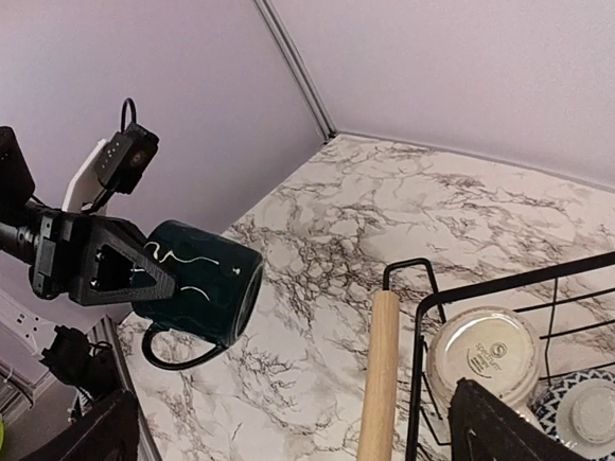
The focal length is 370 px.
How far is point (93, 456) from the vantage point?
6.5 cm

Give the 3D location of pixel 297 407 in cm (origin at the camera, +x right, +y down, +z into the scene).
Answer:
(-1.0, 21.6, 41.2)

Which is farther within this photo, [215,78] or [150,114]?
[215,78]

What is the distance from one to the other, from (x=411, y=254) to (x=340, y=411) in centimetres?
24.2

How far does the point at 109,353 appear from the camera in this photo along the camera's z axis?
61.2 centimetres

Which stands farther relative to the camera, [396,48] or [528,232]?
[396,48]

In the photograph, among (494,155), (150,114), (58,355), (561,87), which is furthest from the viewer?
(150,114)

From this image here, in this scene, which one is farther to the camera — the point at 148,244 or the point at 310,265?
the point at 310,265

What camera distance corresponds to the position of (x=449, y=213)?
0.539m

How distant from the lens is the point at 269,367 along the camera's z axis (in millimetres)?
474

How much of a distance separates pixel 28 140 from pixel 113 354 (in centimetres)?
45.6

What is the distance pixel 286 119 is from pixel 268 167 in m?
0.132

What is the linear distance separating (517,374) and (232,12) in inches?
33.18

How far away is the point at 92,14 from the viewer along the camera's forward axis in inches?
21.50

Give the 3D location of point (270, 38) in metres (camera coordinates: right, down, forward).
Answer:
(-0.084, -0.462, 0.796)

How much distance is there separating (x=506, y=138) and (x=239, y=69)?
0.585m

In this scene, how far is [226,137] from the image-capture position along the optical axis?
0.810m

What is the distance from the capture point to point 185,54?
691 mm

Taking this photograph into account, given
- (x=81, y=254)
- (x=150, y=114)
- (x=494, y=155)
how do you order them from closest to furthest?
(x=81, y=254)
(x=494, y=155)
(x=150, y=114)

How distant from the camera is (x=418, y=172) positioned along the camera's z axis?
0.646 meters

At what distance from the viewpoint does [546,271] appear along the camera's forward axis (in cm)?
23.6

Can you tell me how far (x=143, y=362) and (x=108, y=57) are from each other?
0.595 m

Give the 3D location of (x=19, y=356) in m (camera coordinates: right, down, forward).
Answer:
(-0.667, 0.298, 0.631)
